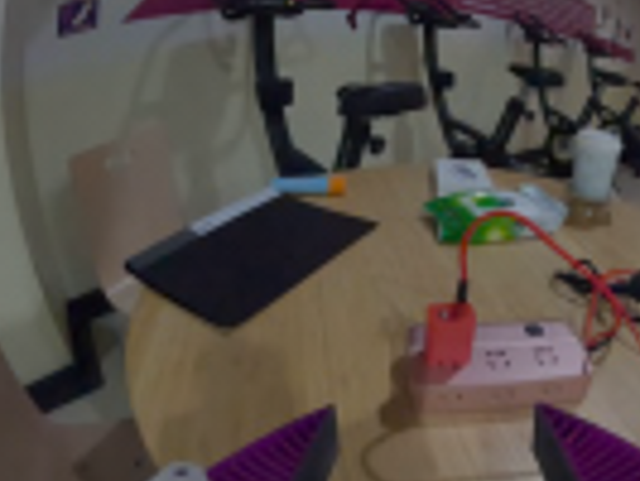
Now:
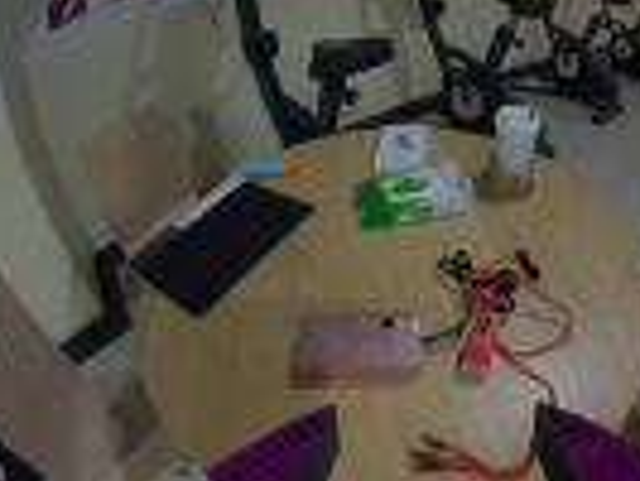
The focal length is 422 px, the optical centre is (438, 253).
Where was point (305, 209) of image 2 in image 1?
[364, 223]
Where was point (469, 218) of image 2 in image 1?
[563, 240]
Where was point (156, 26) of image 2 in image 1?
[164, 59]
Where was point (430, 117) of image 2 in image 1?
hidden
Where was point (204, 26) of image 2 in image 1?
[213, 69]
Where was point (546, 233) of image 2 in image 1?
out of view
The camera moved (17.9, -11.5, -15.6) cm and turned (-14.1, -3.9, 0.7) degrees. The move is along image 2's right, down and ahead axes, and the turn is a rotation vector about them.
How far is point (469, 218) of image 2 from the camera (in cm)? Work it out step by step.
In image 1: (563, 240)
Lens distortion: small
Corrected for the turn = (563, 240) rotated by (14.1, 3.9, -0.7) degrees = (600, 130)
Shift in x = 600 - 469 = 131 px
Pixels from centre = 600 - 438 = 162 px
Depth = (focal length * move right - pixels from centre * move ahead) / shift = (422 * 17.9 - 162 * (-15.6)) / 131 = (7553.8 - (-2527.2)) / 131 = 10081 / 131 = 77.0 cm
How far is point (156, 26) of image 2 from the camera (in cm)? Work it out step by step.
In image 1: (164, 59)
Lens distortion: too large to triangulate
Depth ~ 137.6 cm
